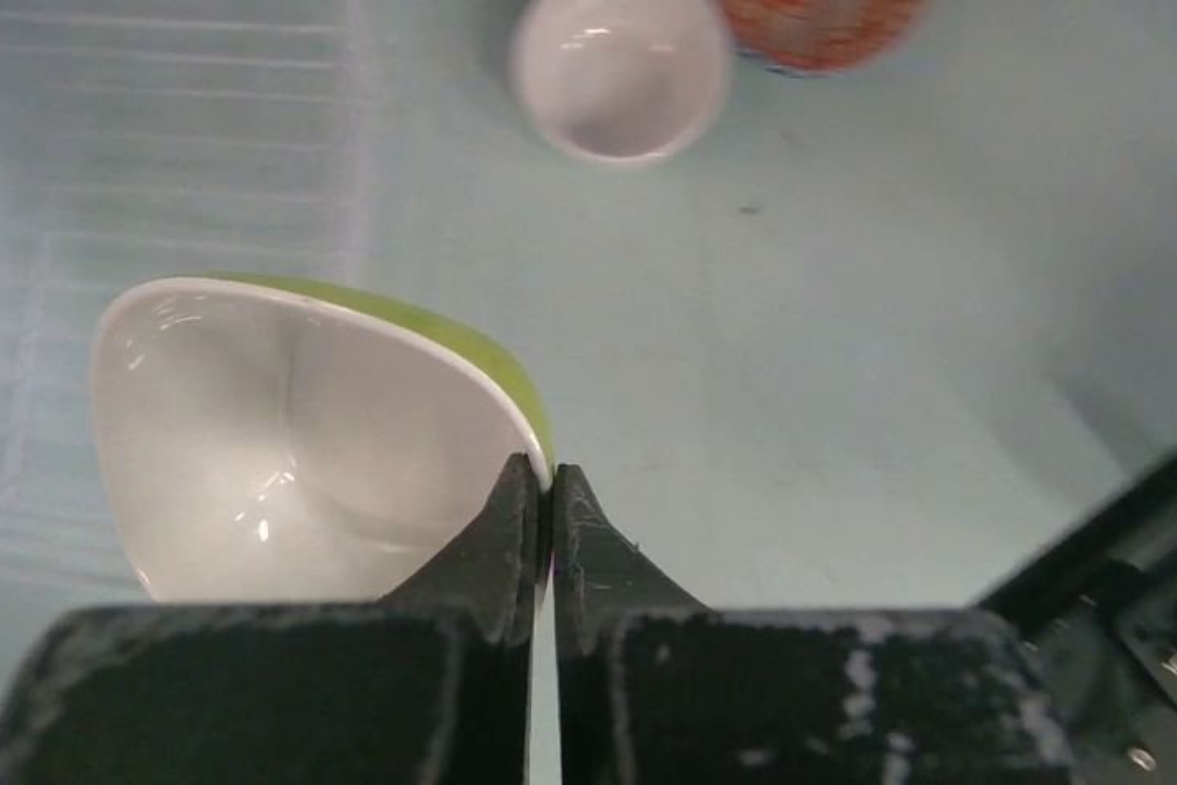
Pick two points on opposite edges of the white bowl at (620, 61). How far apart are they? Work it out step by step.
Physical span ≈ 11.9 cm
Edges: (512, 82), (729, 82)
Span in pixels = 729 - 512 = 217 px
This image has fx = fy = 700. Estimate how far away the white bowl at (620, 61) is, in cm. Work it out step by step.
Depth = focal length · physical span / span in pixels = 700 · 11.9 / 217 = 38.4 cm
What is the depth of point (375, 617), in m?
0.034
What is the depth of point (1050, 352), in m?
0.394
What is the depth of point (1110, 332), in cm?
39.2
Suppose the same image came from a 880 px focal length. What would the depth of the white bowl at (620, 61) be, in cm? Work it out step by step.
Depth = focal length · physical span / span in pixels = 880 · 11.9 / 217 = 48.3 cm
